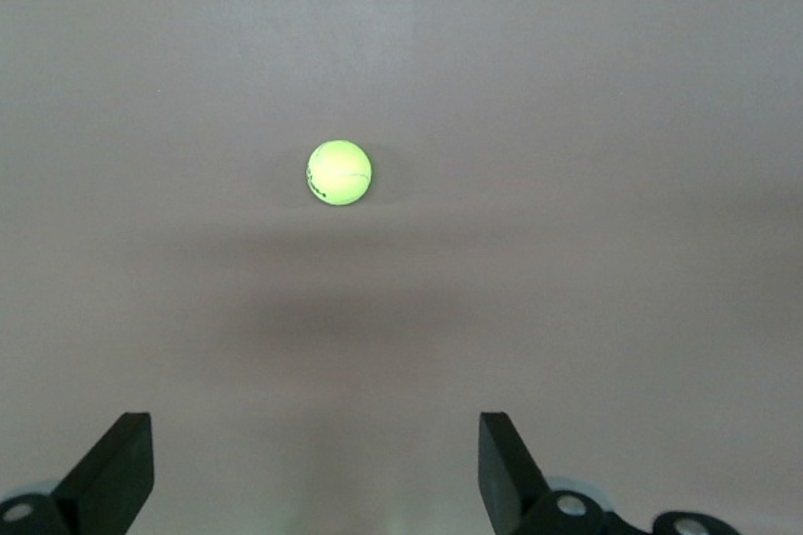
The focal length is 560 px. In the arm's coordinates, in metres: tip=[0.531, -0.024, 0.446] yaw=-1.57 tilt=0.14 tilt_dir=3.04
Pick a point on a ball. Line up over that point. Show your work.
Ball: at (339, 173)
Spot straight below the gripper: (346, 186)
Error right in the image ≈ -0.007 m
Error up in the image ≈ 0.013 m
Image right, in the arm's axes = (cos(yaw), sin(yaw)) = (cos(-1.57), sin(-1.57)) = (0.001, -1.000)
Image up, in the arm's axes = (-sin(yaw), cos(yaw)) = (1.000, 0.001)
Move = error right × image right + error up × image up = -0.007 × (0.001, -1.000) + 0.013 × (1.000, 0.001) = (0.013, 0.007) m
Target = tip + move = (0.531, -0.024) + (0.013, 0.007) = (0.544, -0.017) m
Length of the move = √(0.013² + 0.007²) = 0.015 m
Lined up before moving (within 0.02 m)? 0.015 < 0.02, so yes
